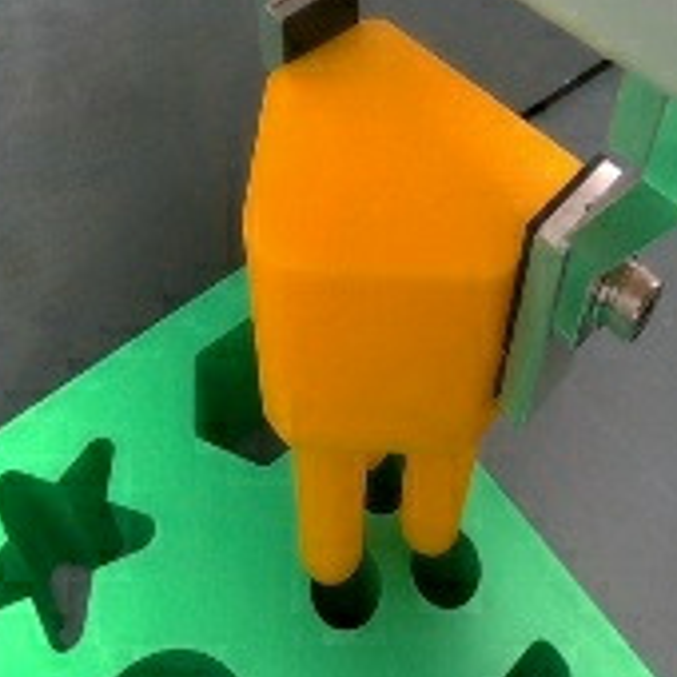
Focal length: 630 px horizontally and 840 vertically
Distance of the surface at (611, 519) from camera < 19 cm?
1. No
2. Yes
1. No

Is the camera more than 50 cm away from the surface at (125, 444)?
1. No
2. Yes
1. No

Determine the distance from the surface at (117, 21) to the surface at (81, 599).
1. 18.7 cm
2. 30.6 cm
1. 18.7 cm

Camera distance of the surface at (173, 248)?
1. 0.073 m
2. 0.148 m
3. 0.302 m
3. 0.302 m

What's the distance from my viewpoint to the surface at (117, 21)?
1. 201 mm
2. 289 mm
2. 289 mm

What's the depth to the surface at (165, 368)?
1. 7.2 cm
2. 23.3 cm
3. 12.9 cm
2. 23.3 cm

